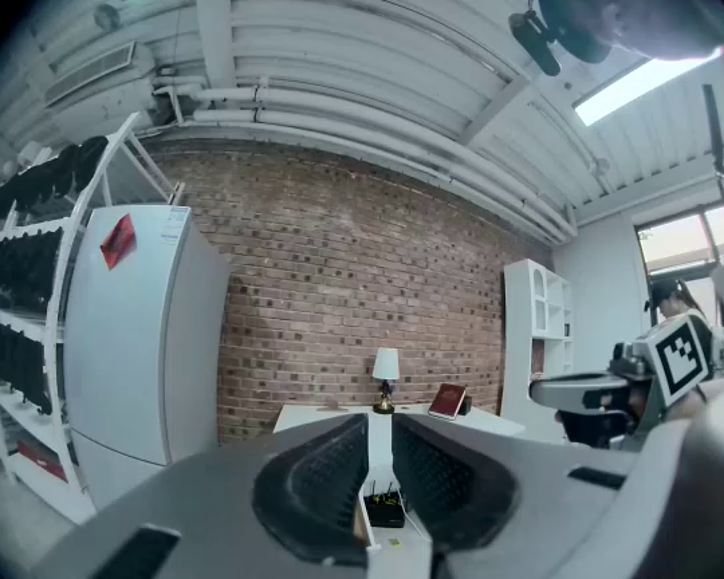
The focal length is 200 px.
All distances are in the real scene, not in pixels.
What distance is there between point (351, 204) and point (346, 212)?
0.270ft

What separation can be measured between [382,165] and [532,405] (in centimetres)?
222.9

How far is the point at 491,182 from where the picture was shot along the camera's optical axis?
1479mm

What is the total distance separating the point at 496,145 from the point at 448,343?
71.02 inches

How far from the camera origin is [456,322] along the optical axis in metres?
1.422

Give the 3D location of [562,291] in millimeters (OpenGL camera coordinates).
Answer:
(2043, 32, -1522)

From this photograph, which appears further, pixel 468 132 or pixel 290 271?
pixel 468 132

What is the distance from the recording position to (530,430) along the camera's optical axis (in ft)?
3.247

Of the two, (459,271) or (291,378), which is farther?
(459,271)

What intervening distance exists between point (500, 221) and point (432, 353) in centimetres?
162.4

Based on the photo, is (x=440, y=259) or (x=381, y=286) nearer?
(x=381, y=286)

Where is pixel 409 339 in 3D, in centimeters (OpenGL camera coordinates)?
(31.8, -33.6, -129.5)

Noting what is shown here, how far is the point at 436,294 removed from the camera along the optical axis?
1.421m

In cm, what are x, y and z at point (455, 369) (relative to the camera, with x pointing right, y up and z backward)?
(69.7, -59.2, -134.0)

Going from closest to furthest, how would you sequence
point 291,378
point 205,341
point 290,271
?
1. point 205,341
2. point 291,378
3. point 290,271

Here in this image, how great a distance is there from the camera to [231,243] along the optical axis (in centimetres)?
112.8

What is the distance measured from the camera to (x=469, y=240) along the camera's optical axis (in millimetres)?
1633

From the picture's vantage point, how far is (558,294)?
4.881 ft

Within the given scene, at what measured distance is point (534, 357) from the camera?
1.531m

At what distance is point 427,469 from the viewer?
6.3cm

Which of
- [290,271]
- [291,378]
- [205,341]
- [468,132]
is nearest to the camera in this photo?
[205,341]

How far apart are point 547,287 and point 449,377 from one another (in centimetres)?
127.5

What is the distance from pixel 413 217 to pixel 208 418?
5.984 ft
